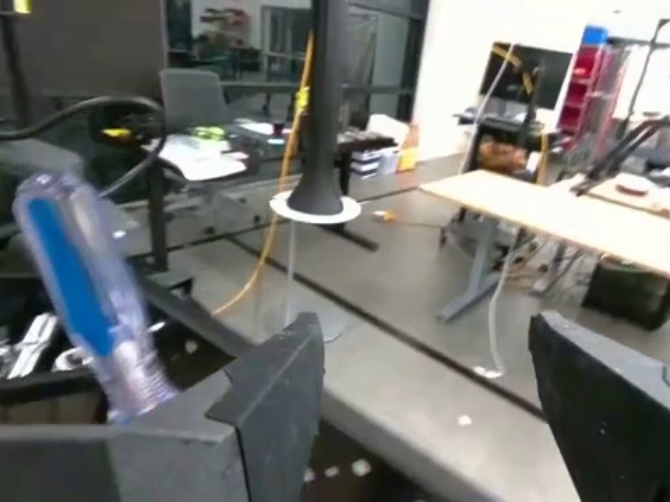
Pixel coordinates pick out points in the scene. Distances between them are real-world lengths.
Input: How far would I have to move to get from point (413,359) to point (429,212) in a straight line? Roughly is fine. Reply in plain English.
Output: That's roughly 7 ft.
Input: Tell which is farther away: point (3,195) or point (212,286). Reply in plain English.
Output: Point (212,286), by depth.
Input: Depth to point (429,212), please. Roughly is fine. Reply in plain English.
Output: Somewhere near 13 ft.
Input: checking depth order, point (212,80) or point (413,359) nearer the camera? Reply in plain English.
Output: Point (413,359) is closer to the camera.
Input: Need depth of point (184,138) from the camera. Roughly is fine. Reply in plain English.
Output: The depth is 8 ft.
Input: How far back from the lens is point (464,216)? Roughly is fine. Reply in plain English.
Output: I'd estimate 12 ft.
